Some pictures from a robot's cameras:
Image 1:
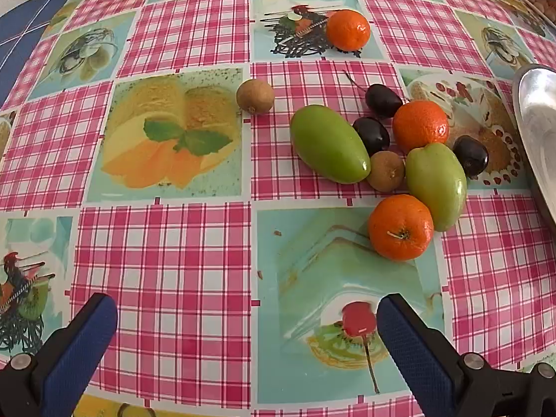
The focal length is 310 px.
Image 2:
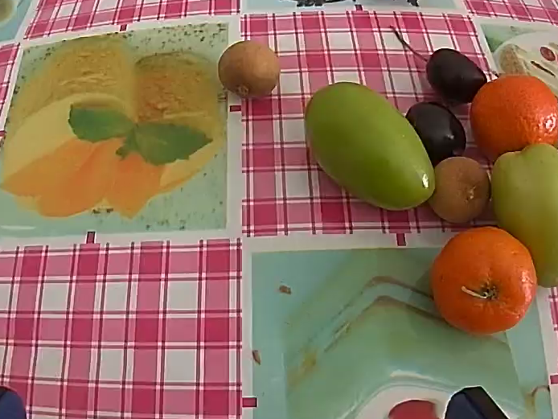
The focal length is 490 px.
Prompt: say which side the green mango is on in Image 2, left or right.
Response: right

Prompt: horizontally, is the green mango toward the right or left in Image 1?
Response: right

